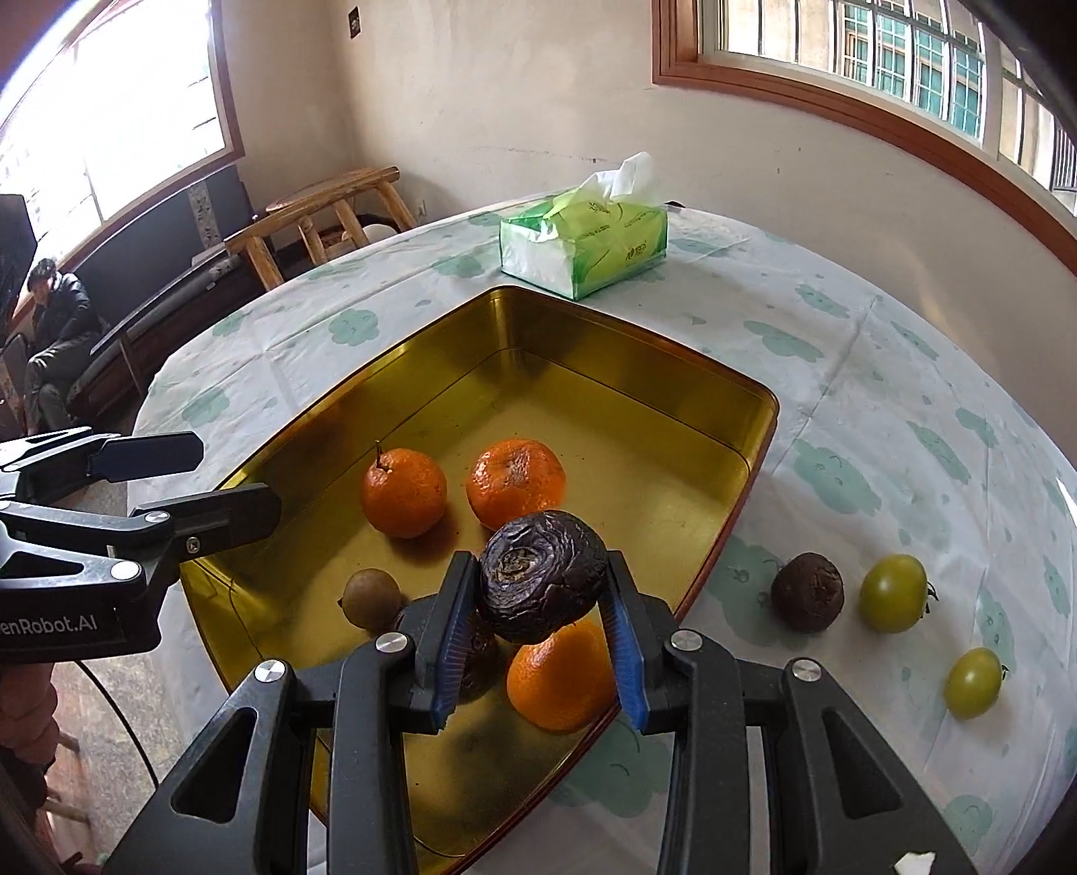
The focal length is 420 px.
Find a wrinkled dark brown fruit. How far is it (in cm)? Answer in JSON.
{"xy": [544, 563], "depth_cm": 10.3}
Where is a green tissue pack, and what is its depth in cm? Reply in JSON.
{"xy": [592, 235], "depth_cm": 29.3}
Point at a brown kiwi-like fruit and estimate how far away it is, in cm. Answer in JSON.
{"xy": [371, 600], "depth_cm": 14.5}
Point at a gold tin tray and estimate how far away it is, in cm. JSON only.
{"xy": [659, 435], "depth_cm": 21.6}
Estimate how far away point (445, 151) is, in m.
1.323
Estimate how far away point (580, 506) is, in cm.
19.3
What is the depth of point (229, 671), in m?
0.102
